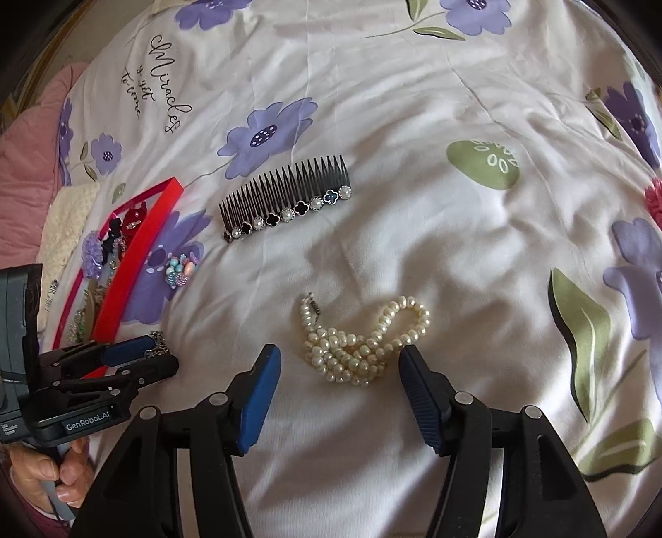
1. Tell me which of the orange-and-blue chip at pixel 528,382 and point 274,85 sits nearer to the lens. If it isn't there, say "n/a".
n/a
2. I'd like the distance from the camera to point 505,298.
roughly 109 mm
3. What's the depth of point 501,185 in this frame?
roughly 156 mm
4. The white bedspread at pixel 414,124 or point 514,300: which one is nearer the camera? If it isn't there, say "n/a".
point 514,300
